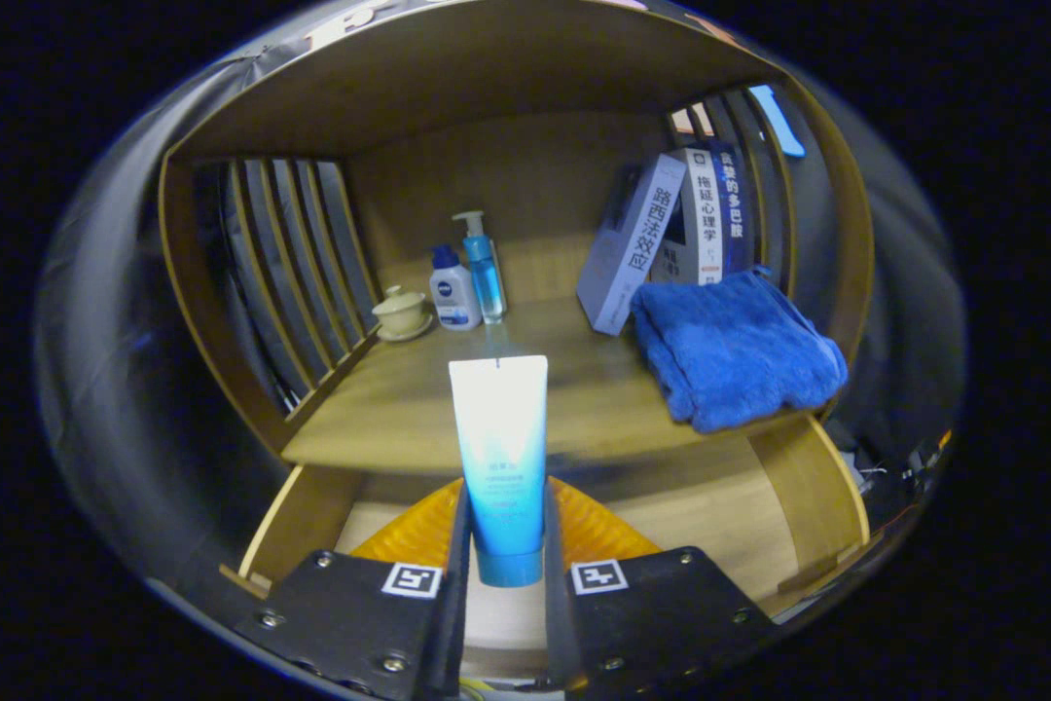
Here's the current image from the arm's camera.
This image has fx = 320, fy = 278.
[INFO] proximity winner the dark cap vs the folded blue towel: The folded blue towel.
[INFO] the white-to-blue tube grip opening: 3 centimeters.
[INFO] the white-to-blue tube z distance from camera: 12 centimeters.
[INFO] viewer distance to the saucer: 43 centimeters.
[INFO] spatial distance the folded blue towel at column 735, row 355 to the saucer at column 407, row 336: 39 centimeters.
